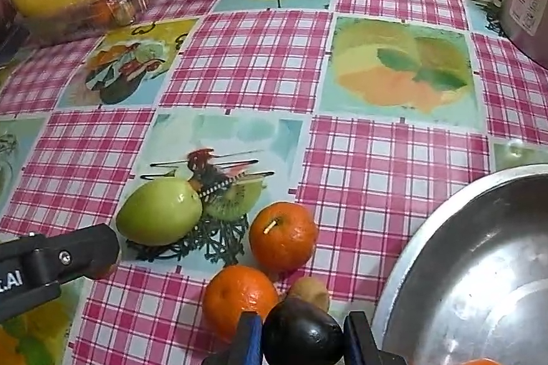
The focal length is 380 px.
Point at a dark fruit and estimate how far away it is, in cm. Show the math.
Pixel: (302, 337)
Edge pixels: (266, 317), (333, 364)
Apparent size = √((333 - 266)² + (364 - 317)²) = 82 px
True size ≈ 2.6 cm
Distance from the camera = focal length · true size / apparent size = 380 · 2.6 / 82 = 12.0 cm
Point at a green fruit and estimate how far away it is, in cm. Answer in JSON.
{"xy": [163, 208], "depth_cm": 20.4}
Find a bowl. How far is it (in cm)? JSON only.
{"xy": [544, 270], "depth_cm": 19.7}
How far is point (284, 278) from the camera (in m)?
0.214
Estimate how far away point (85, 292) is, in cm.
22.2
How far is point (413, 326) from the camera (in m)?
0.184
